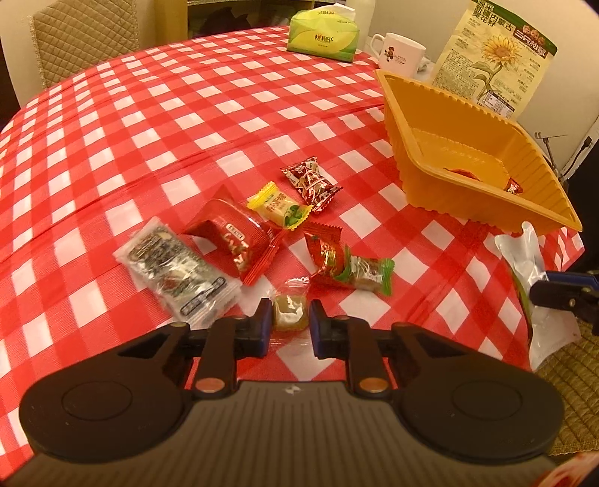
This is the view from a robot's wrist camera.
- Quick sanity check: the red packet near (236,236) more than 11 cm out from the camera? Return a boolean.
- true
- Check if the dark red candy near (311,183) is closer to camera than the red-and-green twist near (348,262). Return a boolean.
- false
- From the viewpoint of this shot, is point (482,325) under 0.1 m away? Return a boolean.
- false
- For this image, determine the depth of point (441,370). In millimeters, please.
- 60 mm.
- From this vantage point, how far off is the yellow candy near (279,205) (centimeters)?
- About 22.0 cm.
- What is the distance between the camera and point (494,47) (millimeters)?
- 326 mm or so.
